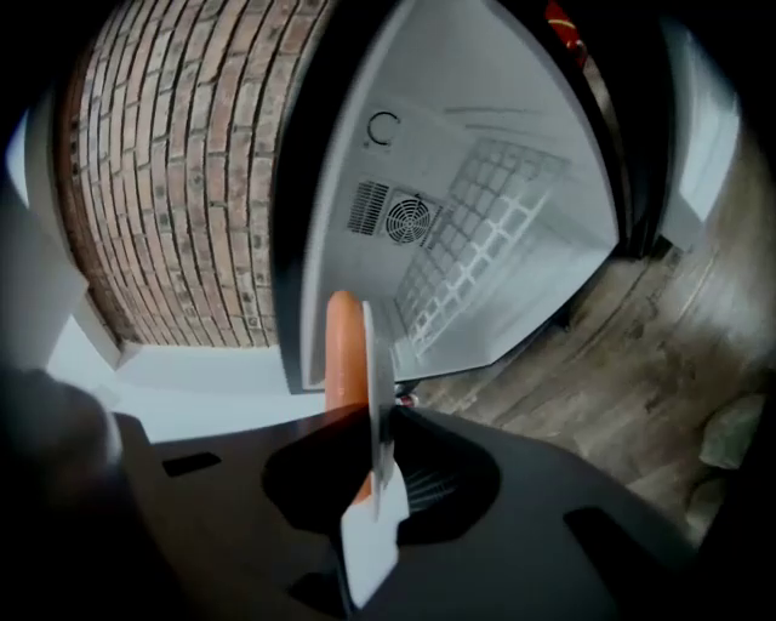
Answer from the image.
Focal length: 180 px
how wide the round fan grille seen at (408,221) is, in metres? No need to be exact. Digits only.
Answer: 0.08
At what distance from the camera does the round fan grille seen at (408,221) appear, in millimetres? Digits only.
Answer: 291
